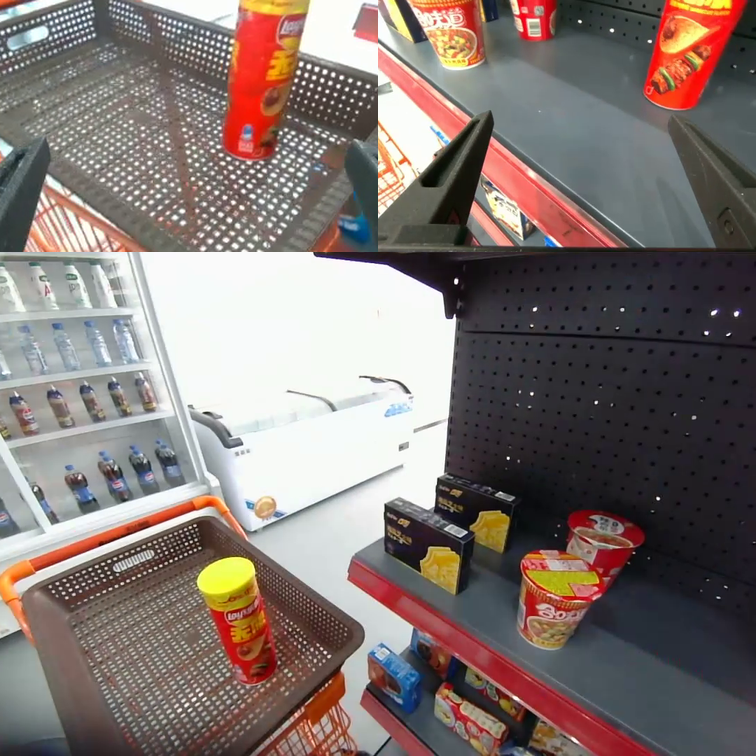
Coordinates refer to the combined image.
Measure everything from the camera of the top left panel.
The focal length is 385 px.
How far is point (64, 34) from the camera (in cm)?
62.2
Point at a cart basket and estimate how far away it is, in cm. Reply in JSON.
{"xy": [85, 28], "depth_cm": 64.7}
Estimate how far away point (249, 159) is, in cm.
44.0
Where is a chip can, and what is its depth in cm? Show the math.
Location: (267, 63)
Endpoints: (231, 59), (295, 68)
Span in the image = √((295 - 231)² + (68 - 59)²) = 65 px
Physical span ≈ 6.2 cm
Depth = focal length · physical span / span in the image = 385 · 6.2 / 65 = 36.7 cm
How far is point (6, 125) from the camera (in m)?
0.381
